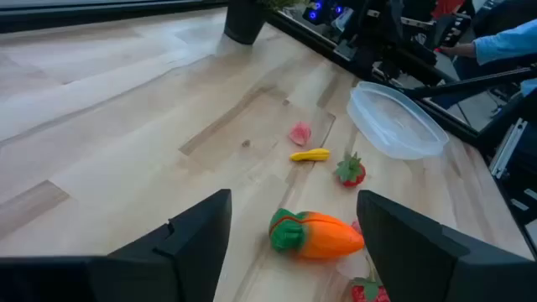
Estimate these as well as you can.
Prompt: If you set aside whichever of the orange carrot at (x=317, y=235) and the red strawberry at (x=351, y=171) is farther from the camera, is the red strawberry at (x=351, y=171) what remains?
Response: no

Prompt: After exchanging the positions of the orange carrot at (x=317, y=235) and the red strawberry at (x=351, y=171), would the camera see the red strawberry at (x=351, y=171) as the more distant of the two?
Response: no

